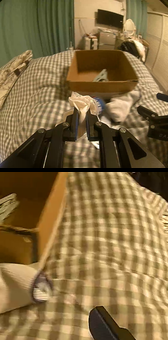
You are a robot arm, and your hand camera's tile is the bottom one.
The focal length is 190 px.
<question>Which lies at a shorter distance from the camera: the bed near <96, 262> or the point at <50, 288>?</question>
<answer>the point at <50, 288></answer>
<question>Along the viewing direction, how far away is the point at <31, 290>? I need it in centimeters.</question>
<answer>approximately 16.3 centimeters</answer>
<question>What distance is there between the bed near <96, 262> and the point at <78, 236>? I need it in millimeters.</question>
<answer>approximately 56 millimeters</answer>
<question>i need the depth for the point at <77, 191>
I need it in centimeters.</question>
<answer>approximately 32.7 centimeters</answer>
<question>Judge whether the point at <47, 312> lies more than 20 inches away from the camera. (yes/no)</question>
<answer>no</answer>
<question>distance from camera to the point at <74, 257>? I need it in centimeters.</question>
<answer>approximately 25.0 centimeters</answer>
